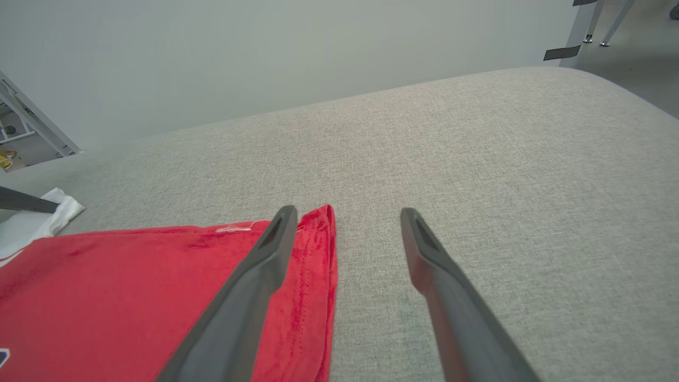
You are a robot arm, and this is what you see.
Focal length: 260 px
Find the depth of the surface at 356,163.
23.2 centimetres.
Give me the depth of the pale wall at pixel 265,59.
51.5 centimetres.
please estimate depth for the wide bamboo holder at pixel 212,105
Wide bamboo holder not found.
